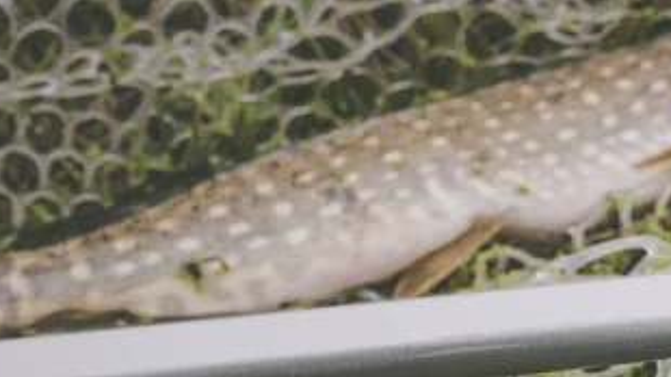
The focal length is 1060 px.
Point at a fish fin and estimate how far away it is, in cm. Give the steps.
Location: (444, 261)
Opposite edges: (392, 295), (501, 224)
Size in the image = √((501 − 392)² + (295 − 224)²) = 130 px
Actual size ≈ 5.0 cm
Depth = focal length × actual size / size in the image = 1060 × 5.0 / 130 = 40.8 cm
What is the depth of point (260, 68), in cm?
42.0
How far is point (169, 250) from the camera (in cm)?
39.2
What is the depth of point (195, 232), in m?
0.40
